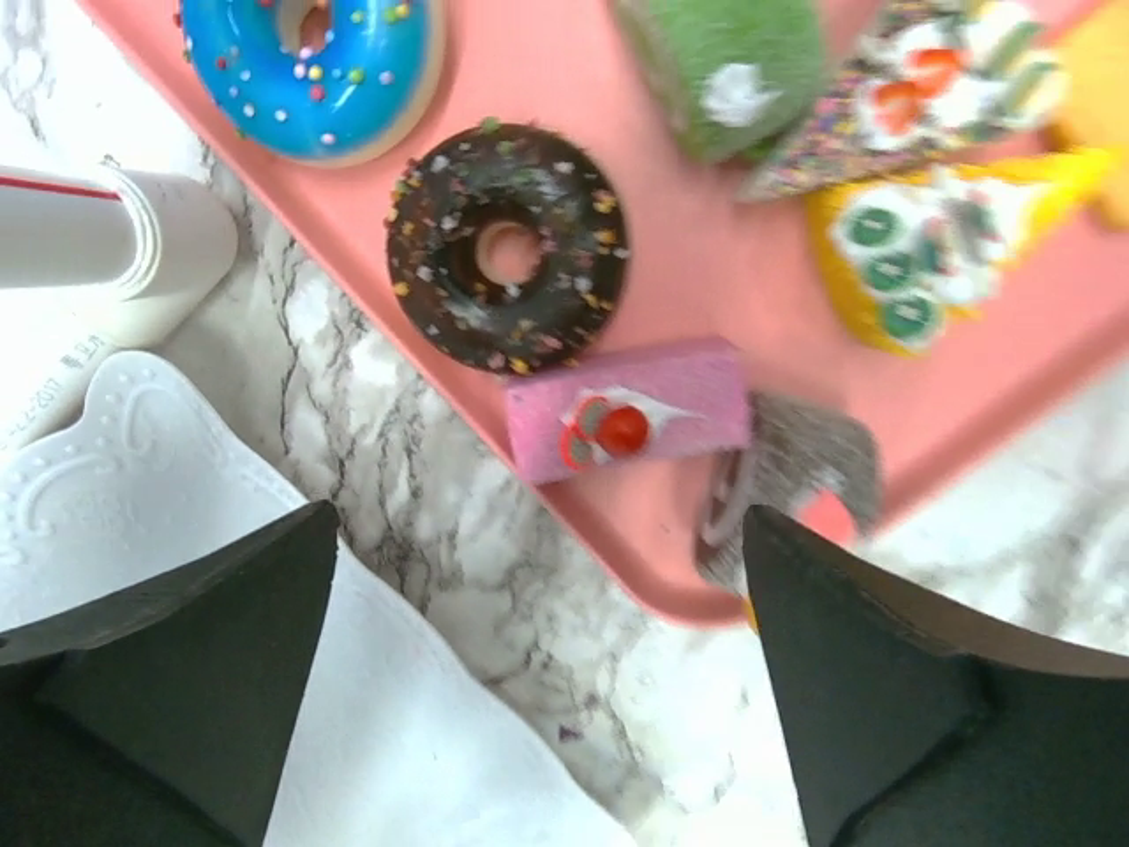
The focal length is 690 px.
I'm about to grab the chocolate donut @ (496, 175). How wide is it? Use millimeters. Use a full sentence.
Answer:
A grasp on the chocolate donut @ (496, 175) requires a jaw opening of about 63 mm.
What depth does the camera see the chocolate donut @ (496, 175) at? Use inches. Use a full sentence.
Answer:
Seen from the camera, the chocolate donut @ (496, 175) lies at a depth of 7 in.
